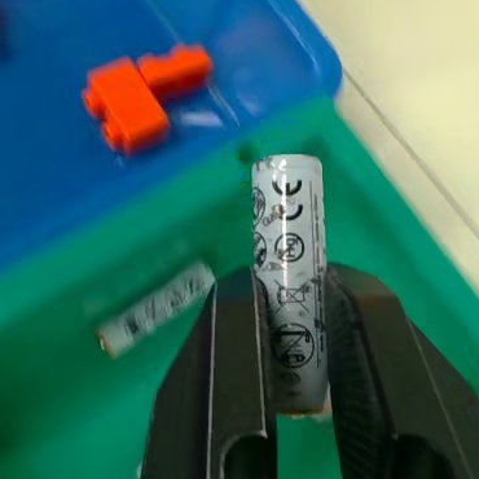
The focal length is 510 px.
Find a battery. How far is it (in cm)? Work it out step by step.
Location: (289, 211)
Edges: (287, 155), (293, 413)
Size in the image = √((293 − 287)² + (413 − 155)²) = 258 px
Actual size ≈ 4.5 cm
Depth = focal length × actual size / size in the image = 510 × 4.5 / 258 = 8.9 cm
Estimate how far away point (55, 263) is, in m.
0.127
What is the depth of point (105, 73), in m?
0.203
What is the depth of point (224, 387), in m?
0.063
